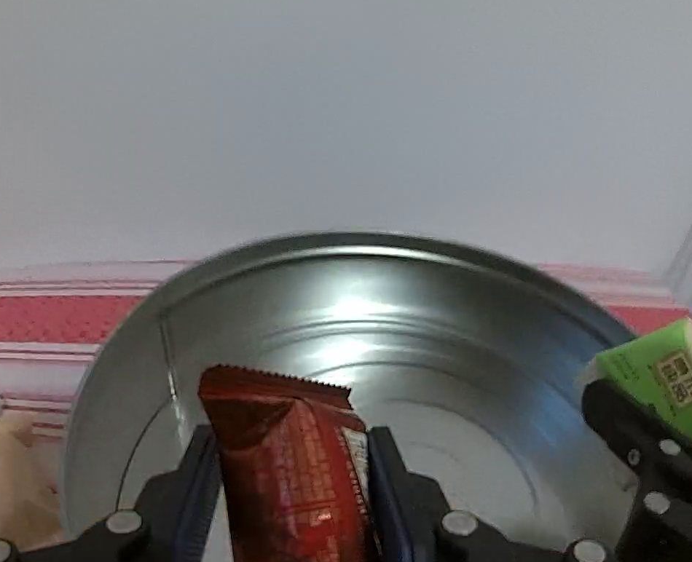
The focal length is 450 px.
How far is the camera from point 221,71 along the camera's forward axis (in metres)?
0.27

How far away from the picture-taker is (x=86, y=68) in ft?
0.80

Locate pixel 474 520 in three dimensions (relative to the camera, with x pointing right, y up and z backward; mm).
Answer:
(26, -45, -76)

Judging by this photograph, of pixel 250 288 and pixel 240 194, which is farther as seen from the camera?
pixel 240 194

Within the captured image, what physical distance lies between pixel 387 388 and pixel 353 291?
0.187 feet

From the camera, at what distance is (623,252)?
0.44 meters

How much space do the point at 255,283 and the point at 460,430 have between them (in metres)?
0.13

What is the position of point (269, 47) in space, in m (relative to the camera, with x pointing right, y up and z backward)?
(-0.047, 0.156, -0.268)

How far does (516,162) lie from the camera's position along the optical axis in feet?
1.16

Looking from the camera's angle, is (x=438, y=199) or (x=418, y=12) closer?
(x=418, y=12)

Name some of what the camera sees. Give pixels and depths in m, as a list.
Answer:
- bowl (451, 339): 0.260 m
- red packet (301, 514): 0.086 m

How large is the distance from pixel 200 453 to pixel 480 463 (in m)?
0.16

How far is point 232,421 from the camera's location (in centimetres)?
9.9

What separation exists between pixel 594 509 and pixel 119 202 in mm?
361

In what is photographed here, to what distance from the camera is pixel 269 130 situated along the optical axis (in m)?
0.30

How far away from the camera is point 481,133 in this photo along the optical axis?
33.4 centimetres

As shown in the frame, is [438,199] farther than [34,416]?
Yes

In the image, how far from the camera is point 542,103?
32.6 centimetres
